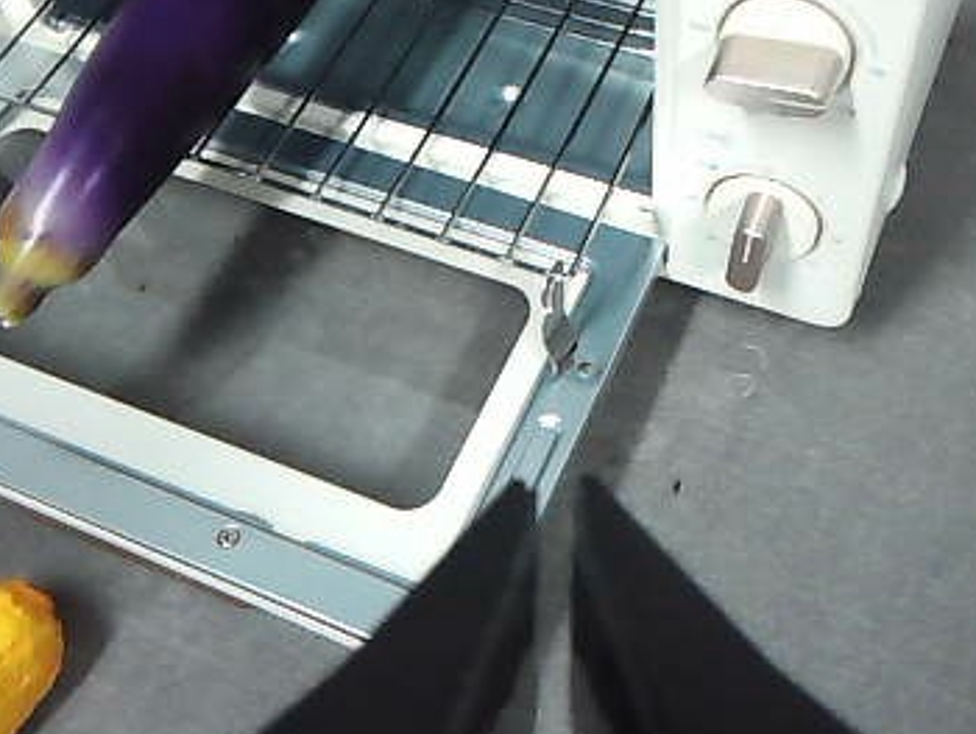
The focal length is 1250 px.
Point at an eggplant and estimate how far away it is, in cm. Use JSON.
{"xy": [177, 51], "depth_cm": 42.6}
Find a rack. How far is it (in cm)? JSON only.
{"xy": [469, 104], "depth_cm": 50.9}
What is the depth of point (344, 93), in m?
0.52
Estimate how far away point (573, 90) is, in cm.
51.8
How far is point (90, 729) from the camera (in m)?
0.39
